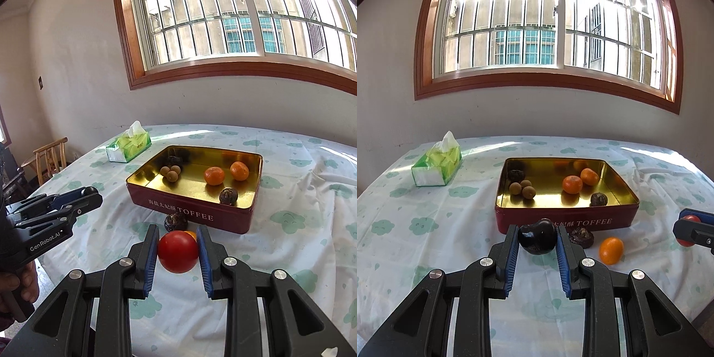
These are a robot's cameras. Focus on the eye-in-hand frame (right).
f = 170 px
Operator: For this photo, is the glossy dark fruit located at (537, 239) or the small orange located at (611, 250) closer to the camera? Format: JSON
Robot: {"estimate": "glossy dark fruit"}
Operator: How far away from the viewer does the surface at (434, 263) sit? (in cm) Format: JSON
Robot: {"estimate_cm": 18.3}
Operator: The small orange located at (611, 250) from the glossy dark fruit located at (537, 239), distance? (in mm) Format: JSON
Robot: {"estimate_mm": 138}
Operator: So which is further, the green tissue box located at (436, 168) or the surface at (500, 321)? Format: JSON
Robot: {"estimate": "green tissue box located at (436, 168)"}
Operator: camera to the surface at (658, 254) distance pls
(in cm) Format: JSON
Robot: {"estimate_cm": 20.0}
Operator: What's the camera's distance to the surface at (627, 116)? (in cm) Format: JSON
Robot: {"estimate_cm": 76.2}
